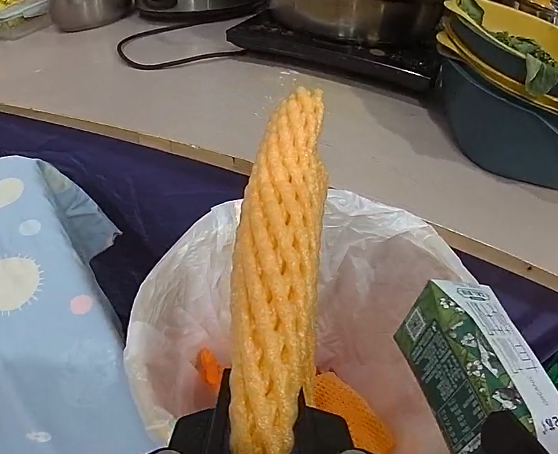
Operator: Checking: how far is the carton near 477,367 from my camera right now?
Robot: about 15.2 cm
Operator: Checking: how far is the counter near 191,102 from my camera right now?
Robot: about 45.2 cm
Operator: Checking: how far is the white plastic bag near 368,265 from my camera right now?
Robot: about 36.2 cm
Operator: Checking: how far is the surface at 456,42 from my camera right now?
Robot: about 35.1 cm
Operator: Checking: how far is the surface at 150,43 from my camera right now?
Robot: about 59.7 cm
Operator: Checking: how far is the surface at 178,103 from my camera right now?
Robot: about 45.1 cm
